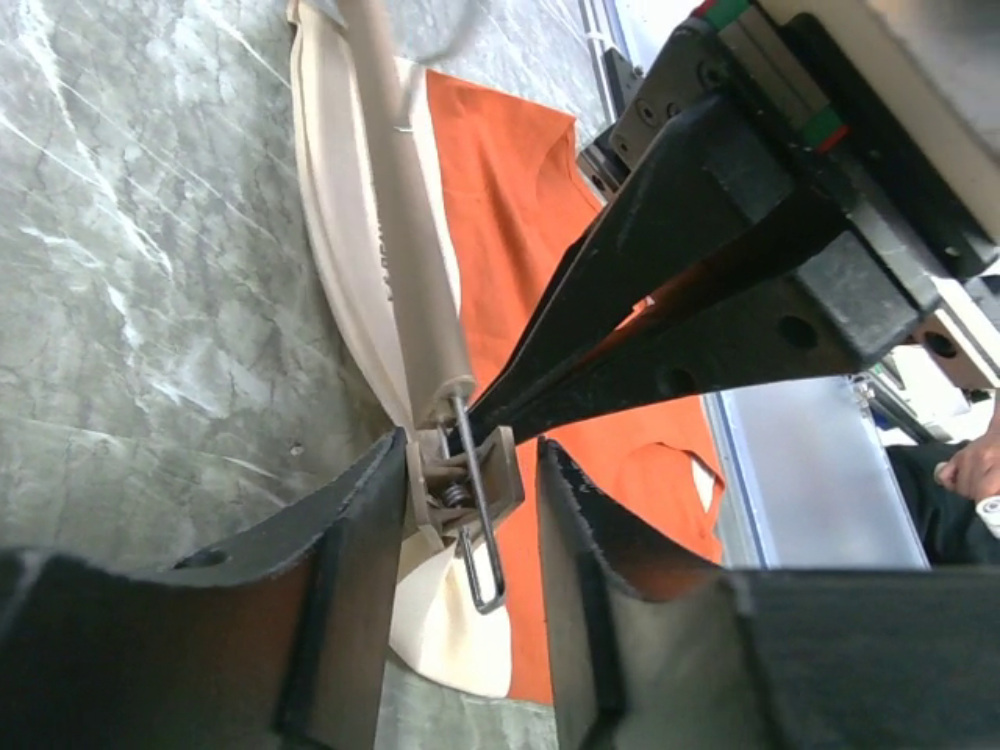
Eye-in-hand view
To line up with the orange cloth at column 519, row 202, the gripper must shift right.
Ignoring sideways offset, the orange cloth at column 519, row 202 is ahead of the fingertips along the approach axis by 21.9 cm.
